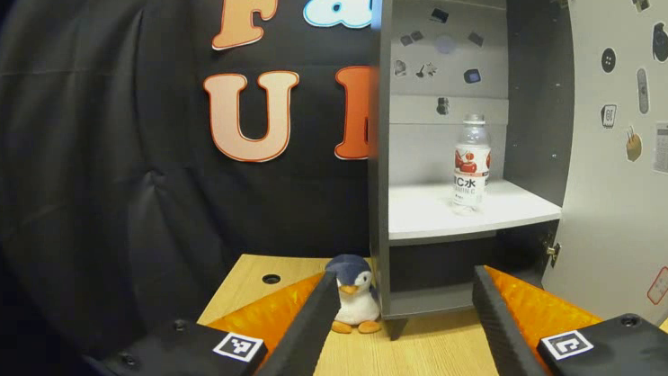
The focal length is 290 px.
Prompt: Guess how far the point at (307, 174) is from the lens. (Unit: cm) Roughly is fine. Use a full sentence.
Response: The camera is separated from the point at (307, 174) by 89 centimetres.

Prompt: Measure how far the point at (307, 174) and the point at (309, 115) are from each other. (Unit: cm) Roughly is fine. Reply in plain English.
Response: Straight-line distance, the point at (307, 174) to the point at (309, 115): 21 centimetres.

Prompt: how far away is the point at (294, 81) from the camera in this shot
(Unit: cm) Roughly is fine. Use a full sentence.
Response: The estimated depth of the point at (294, 81) from the camera is 81 centimetres.

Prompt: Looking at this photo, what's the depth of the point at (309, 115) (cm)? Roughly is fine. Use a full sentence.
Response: Along the camera's viewing axis, the point at (309, 115) is 84 centimetres out.

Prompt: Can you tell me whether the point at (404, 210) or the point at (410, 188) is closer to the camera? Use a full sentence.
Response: Of the point at (404, 210) and the point at (410, 188), the lower depth value goes to the point at (404, 210).

